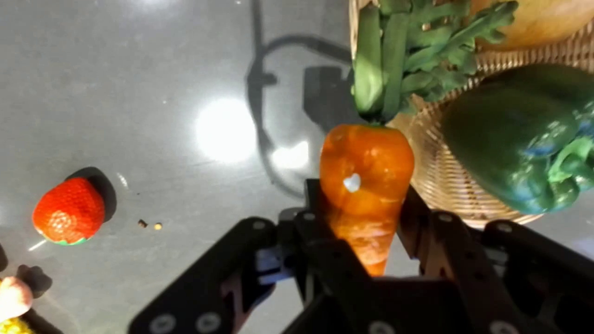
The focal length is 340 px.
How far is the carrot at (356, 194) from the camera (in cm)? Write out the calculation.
Actual span ≈ 3.5 cm
Opposite edges: (319, 184), (401, 207)
Apparent span = √((401 - 319)² + (207 - 184)²) = 85 px
Depth = focal length × actual span / apparent span = 340 × 3.5 / 85 = 14.0 cm
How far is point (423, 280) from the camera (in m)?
0.097
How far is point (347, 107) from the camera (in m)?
0.259
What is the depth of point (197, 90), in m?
0.254
